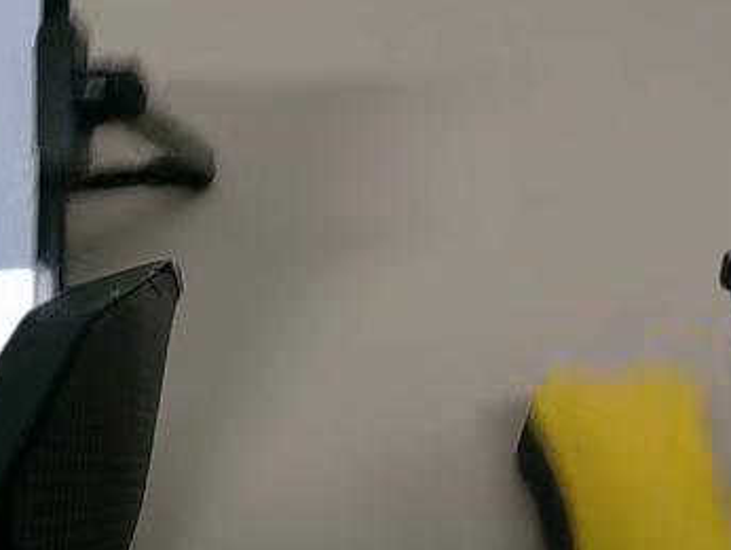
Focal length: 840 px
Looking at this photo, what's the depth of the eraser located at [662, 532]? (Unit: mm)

around 152mm

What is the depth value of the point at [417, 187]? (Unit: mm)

around 249mm

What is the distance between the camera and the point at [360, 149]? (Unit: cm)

around 26.6cm

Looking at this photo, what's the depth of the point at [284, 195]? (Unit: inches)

around 9.8in

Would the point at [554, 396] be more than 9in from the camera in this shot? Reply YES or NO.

NO

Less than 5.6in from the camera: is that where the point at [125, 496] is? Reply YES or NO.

YES

